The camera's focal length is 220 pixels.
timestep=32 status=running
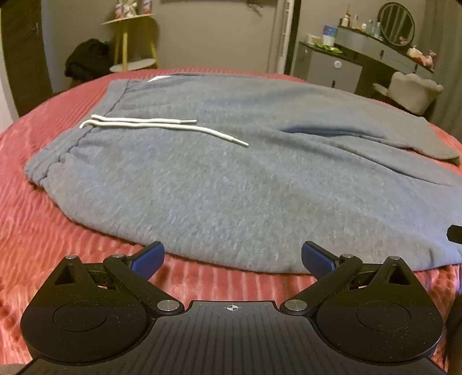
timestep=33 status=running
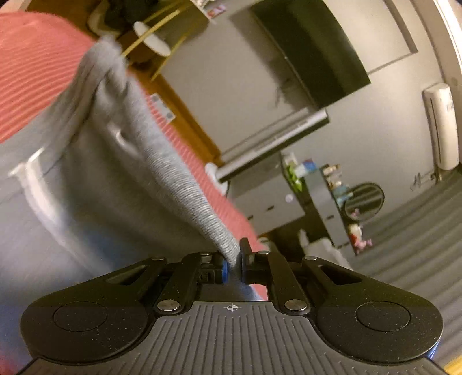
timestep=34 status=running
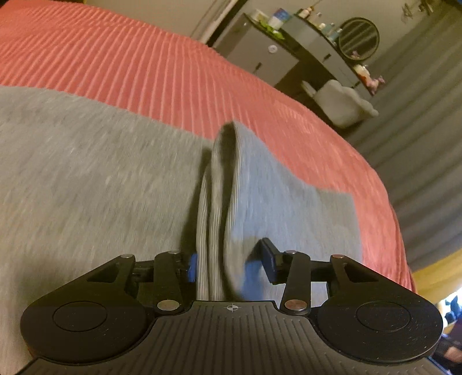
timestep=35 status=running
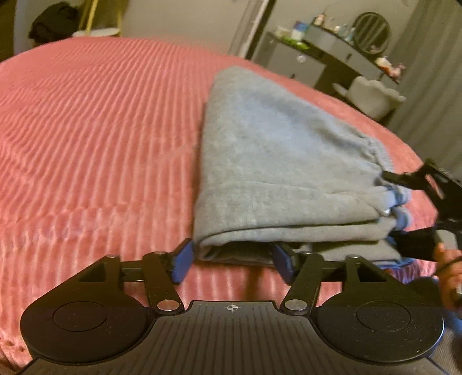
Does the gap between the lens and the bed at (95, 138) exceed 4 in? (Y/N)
Y.
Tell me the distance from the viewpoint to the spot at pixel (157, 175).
Around 7.4 in.
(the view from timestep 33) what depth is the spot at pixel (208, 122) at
Around 68.4 in.
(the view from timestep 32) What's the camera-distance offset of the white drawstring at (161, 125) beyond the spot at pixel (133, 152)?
Depth difference is 1.8 in.
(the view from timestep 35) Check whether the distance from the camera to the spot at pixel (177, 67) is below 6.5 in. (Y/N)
N.
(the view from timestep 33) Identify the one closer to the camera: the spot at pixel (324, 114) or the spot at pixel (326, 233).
That's the spot at pixel (324, 114).
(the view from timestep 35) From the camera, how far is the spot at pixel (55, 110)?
Around 7.3 in.
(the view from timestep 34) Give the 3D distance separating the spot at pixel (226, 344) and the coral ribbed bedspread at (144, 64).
Best guess: 12.3 in.
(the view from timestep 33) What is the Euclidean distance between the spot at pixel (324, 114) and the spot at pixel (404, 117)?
It's about 35.2 in.
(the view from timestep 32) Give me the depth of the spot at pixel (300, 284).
The spot at pixel (300, 284) sits about 6.9 in away.
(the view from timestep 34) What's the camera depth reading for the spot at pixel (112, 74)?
7.7 in, roughly.
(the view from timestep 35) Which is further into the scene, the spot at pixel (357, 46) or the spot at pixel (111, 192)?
The farther one is the spot at pixel (357, 46).
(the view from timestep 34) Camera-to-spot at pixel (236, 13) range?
I'd estimate 39.9 in.
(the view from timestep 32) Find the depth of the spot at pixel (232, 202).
It's about 9.0 in away.
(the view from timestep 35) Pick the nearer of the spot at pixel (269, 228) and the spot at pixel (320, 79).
The spot at pixel (269, 228) is closer.
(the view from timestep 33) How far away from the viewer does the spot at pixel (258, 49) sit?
The spot at pixel (258, 49) sits about 54.6 in away.
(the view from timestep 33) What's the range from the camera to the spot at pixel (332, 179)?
Its depth is about 68.2 in.
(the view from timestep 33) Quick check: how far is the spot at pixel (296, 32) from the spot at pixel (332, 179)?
Around 48.7 in.
